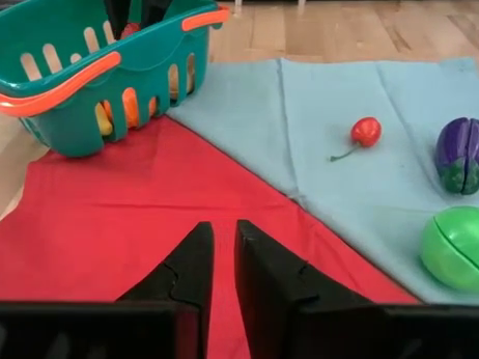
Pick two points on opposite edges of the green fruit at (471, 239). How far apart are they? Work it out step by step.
Physical size ≈ 4.8 cm
Edges: (471, 206), (471, 291)
Size in pixels = 291 − 206 = 85 px
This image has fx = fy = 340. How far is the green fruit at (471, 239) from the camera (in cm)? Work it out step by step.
Depth = focal length × physical size / size in pixels = 340 × 4.8 / 85 = 19.2 cm
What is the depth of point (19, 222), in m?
0.251
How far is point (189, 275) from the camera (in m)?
0.069
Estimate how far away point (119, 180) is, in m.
0.281
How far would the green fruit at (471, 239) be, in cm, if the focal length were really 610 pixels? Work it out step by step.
Depth = focal length × physical size / size in pixels = 610 × 4.8 / 85 = 34.4 cm
